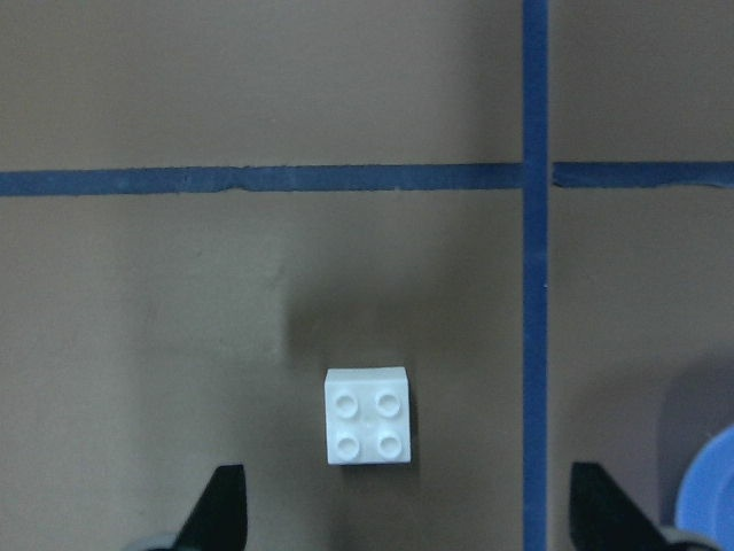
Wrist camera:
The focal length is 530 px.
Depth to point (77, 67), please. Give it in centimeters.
20.5 centimeters

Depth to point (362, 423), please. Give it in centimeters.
20.1 centimeters

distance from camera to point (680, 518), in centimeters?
18.8 centimeters

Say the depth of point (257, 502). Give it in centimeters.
22.3 centimeters

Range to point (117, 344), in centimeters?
21.7 centimeters

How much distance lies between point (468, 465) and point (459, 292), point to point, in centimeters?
7.2 centimeters

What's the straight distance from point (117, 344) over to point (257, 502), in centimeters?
8.7 centimeters

